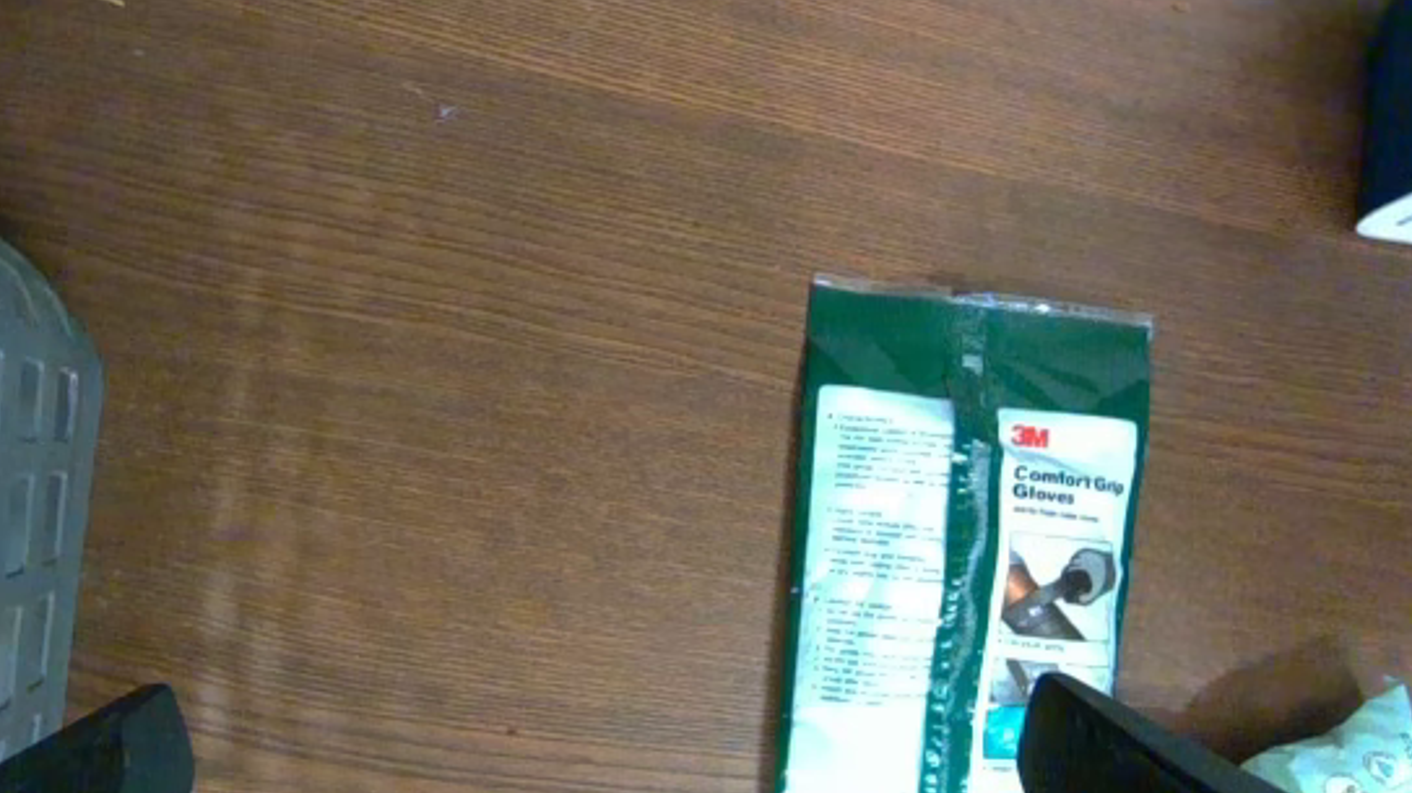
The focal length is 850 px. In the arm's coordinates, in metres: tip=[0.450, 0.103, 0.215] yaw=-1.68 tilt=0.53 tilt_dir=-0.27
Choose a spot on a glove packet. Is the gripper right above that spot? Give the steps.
Glove packet: at (968, 607)
Going straight down, the gripper lands at: (550, 558)
Gap right in the picture ≈ 0.156 m
Gap up in the picture ≈ -0.017 m
Picture right, in the arm's axes = (cos(yaw), sin(yaw)) = (cos(-1.68), sin(-1.68)) = (-0.109, -0.994)
Picture up, in the arm's axes = (-sin(yaw), cos(yaw)) = (0.994, -0.109)
Move = gap right · picture right + gap up · picture up = 0.156 · (-0.109, -0.994) + (-0.017) · (0.994, -0.109) = (-0.034, -0.153) m
Target = tip + move = (0.450, 0.103) + (-0.034, -0.153) = (0.416, -0.050) m
Distance to move = √((-0.034)² + (-0.153)²) = 0.157 m
Lined up (within 0.02 m)? 0.157 ≥ 0.02, so no
